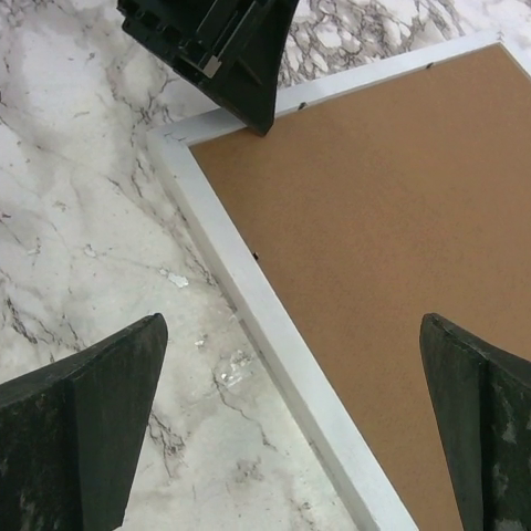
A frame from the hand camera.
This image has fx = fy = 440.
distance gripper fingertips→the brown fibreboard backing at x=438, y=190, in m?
About 0.206 m
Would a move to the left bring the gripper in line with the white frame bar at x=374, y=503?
No
